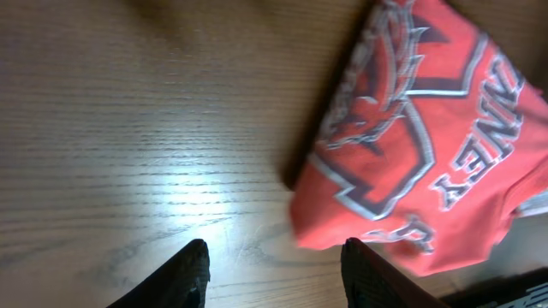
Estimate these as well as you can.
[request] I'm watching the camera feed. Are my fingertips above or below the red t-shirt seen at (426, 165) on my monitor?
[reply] The fingertips appear below the red t-shirt seen at (426, 165) in the picture.
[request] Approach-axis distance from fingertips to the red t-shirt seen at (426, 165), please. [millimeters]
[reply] Roughly 112 millimeters ahead of the tips.
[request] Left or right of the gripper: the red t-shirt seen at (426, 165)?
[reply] Pretty sure it's right.
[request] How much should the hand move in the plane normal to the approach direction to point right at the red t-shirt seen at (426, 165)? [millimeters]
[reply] It's 113 millimeters right and 26 millimeters down.
